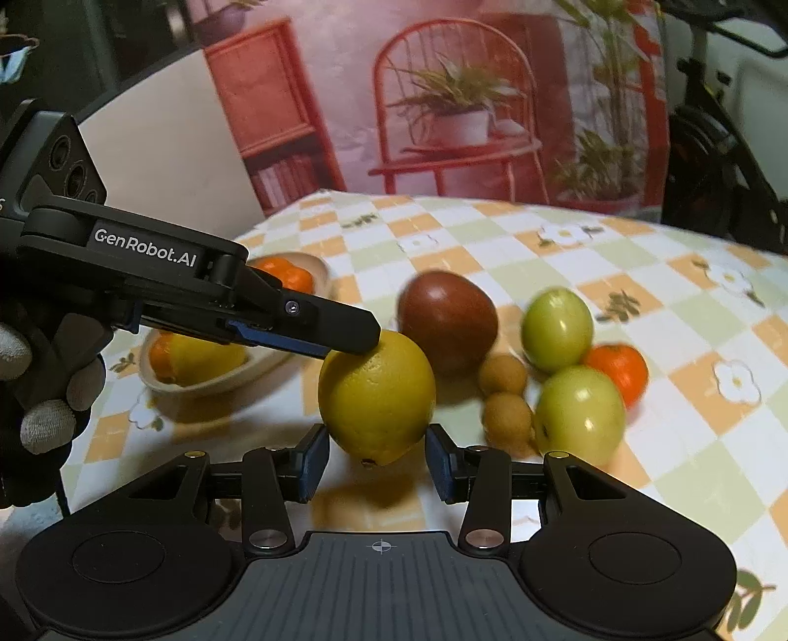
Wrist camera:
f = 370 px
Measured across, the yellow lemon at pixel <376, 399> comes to 0.05 metres.
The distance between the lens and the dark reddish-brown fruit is 0.19 metres.
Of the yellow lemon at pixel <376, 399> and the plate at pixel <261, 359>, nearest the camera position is the yellow lemon.
